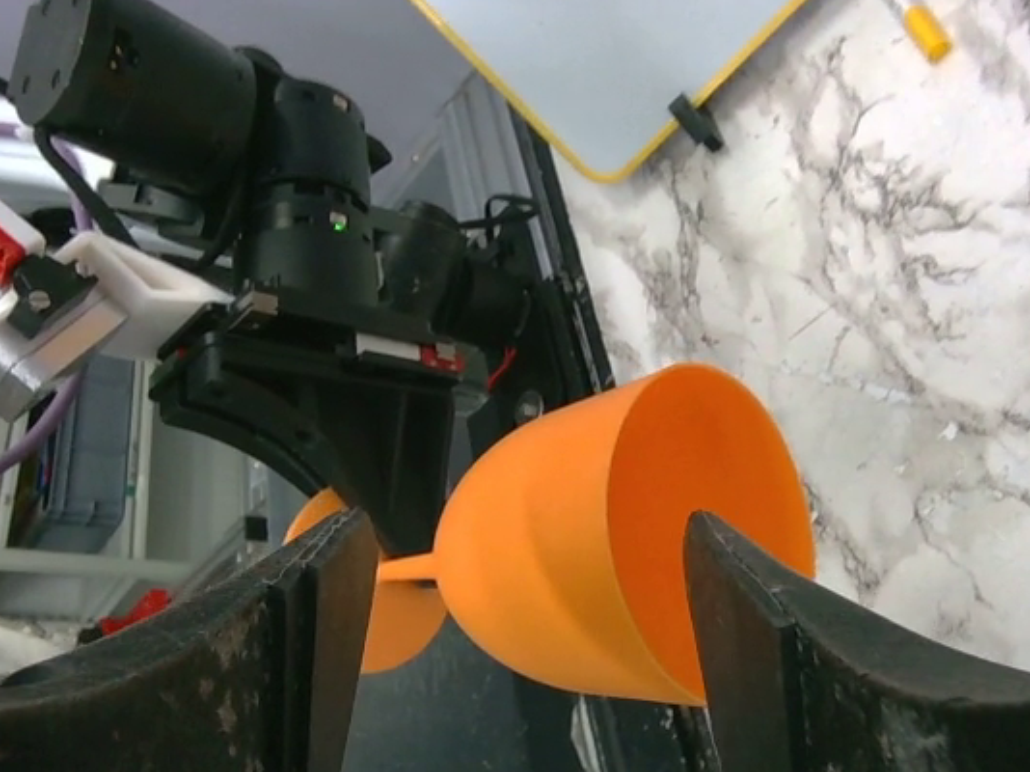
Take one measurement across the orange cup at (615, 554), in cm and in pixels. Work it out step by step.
True size ≈ 9.2 cm
Endpoints: (511, 666), (759, 402)
Size in the image = √((759 − 511)² + (666 − 402)²) = 362 px
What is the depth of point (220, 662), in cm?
8.0
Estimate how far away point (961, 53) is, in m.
0.376
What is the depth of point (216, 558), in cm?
94.1
